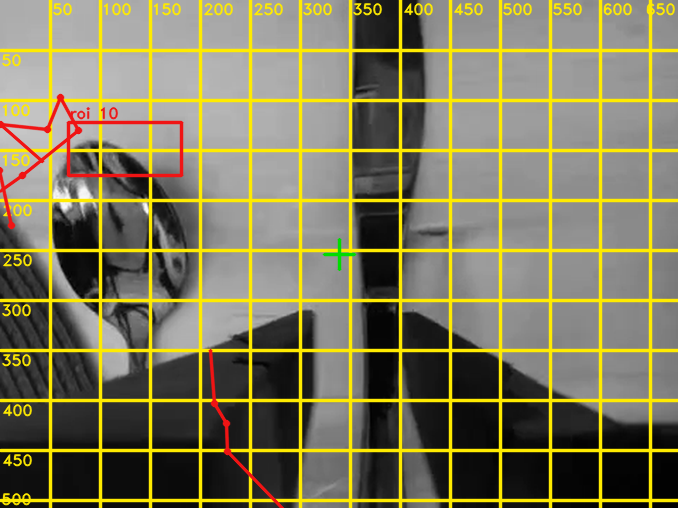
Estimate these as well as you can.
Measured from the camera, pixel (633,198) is 13 cm away.
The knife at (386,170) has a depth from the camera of 12 cm.
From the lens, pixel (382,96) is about 12 cm away.
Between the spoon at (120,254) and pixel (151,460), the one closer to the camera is pixel (151,460).
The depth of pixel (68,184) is 12 cm.
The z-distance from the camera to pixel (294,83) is 13 cm.
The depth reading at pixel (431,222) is 13 cm.
